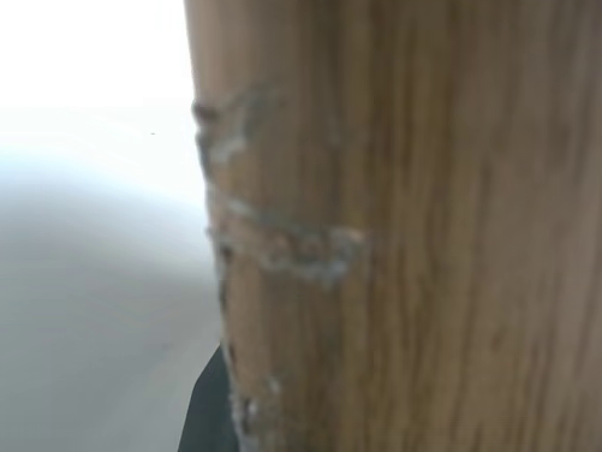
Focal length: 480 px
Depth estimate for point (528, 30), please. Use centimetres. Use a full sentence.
From where the picture was taken, point (528, 30) is about 3.8 centimetres away.

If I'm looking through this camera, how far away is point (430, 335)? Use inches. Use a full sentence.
From where the picture was taken, point (430, 335) is about 1.9 inches away.

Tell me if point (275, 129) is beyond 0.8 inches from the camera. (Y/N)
Y

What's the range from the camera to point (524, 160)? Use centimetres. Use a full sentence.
The depth of point (524, 160) is 4.2 centimetres.

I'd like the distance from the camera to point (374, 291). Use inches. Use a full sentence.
Point (374, 291) appears at a camera distance of 1.8 inches.

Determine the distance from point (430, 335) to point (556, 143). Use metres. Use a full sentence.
The 3D distance between point (430, 335) and point (556, 143) comes to 0.021 metres.

